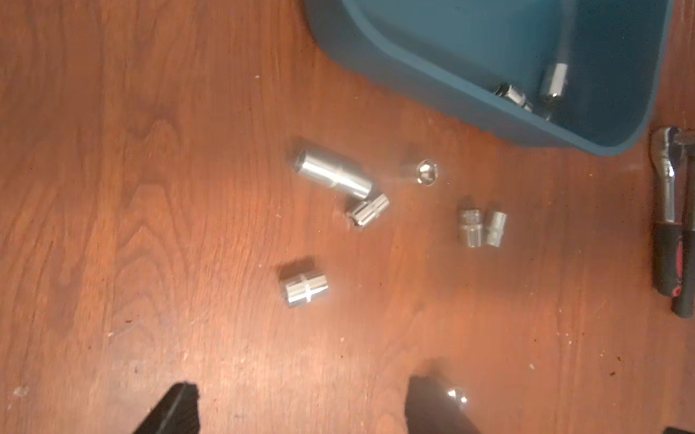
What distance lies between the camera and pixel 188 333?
21.0 cm

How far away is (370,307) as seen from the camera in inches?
10.26

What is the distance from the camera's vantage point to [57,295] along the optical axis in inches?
7.03

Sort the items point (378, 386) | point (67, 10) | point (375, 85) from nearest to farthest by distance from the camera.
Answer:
1. point (67, 10)
2. point (375, 85)
3. point (378, 386)

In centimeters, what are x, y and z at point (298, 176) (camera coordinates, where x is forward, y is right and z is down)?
(22.9, -3.2, -2.4)

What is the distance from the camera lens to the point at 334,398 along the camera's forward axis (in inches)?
10.04

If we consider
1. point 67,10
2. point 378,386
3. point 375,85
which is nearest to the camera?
point 67,10

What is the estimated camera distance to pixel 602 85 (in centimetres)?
28.5

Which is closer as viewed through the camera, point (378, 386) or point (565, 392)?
point (378, 386)

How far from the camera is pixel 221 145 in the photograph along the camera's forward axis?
0.678 ft

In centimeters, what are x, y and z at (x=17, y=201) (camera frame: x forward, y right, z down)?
(16.6, -16.7, -0.7)

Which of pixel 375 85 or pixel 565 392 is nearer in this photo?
pixel 375 85

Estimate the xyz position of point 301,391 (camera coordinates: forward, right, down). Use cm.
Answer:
(24.4, -3.1, 10.5)

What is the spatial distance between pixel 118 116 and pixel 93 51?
0.112ft

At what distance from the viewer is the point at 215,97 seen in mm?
202

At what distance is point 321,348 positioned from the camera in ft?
0.81

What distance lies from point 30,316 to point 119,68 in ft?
0.42

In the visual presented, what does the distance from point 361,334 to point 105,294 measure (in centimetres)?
16.0

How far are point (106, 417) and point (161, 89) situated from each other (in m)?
0.17

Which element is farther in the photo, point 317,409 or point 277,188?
point 317,409

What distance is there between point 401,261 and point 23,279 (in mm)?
224

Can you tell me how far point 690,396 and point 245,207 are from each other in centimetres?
50.4

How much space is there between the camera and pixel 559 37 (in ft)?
1.02
